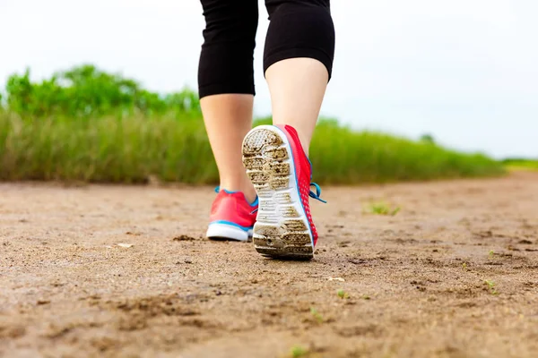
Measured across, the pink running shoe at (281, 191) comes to 0.09 metres.
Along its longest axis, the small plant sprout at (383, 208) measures 0.09 metres.
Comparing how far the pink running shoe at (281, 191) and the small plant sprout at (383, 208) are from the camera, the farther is the small plant sprout.
